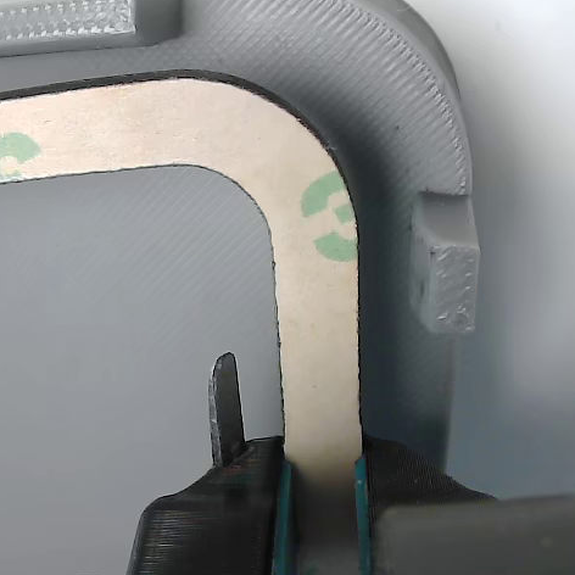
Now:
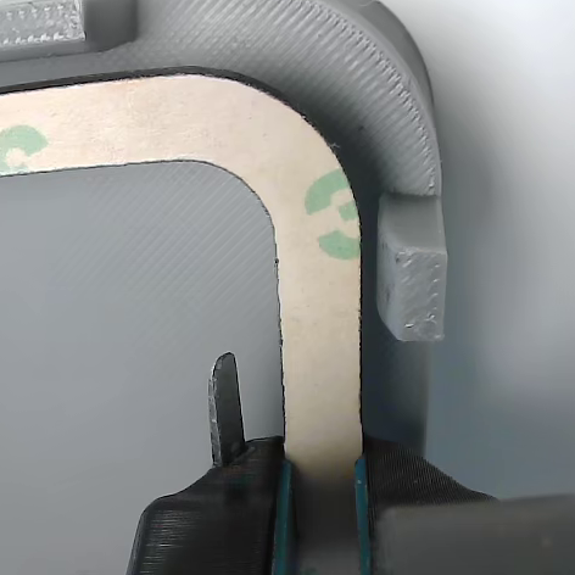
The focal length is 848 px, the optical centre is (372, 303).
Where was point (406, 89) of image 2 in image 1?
[440, 92]
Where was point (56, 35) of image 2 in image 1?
[107, 28]
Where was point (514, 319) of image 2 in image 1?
[533, 322]
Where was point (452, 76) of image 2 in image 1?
[478, 83]
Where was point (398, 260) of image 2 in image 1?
[433, 254]
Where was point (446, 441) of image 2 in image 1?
[463, 441]
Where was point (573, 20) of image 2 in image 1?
out of view
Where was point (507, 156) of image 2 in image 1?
[530, 162]
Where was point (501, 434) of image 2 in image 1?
[517, 435]
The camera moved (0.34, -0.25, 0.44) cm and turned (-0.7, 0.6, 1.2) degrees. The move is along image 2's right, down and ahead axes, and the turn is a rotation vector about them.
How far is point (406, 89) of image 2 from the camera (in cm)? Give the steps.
Same point in image 1: (440, 92)
Lens distortion: too large to triangulate
Depth by eye ≈ 11.4 cm
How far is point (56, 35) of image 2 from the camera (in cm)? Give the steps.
Same point in image 1: (107, 28)
Lens distortion: too large to triangulate
Depth by eye ≈ 9.0 cm
